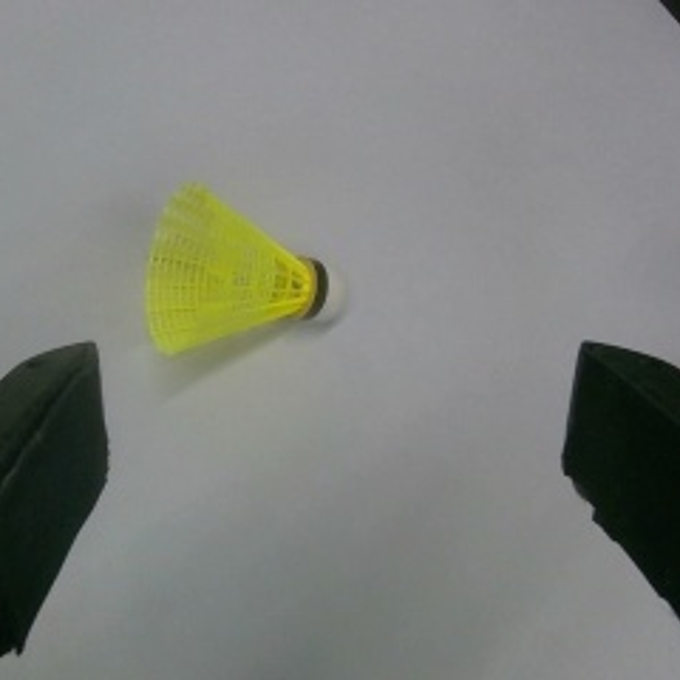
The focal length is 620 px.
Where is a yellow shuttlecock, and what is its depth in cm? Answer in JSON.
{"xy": [228, 281], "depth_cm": 22.0}
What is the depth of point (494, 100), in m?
0.355
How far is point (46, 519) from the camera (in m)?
0.076
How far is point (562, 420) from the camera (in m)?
0.294
